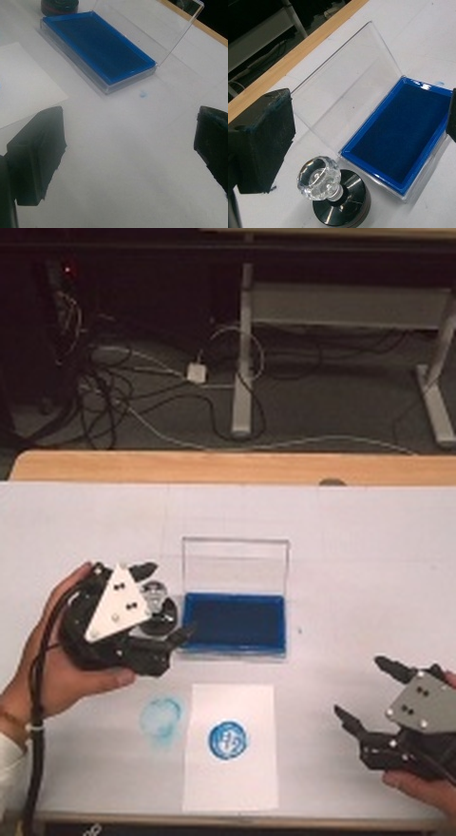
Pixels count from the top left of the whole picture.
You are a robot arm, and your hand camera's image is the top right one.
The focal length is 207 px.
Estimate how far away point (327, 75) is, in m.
0.218
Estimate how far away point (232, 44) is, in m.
1.445
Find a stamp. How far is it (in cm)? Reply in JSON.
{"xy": [332, 190], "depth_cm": 15.8}
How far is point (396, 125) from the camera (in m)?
0.231
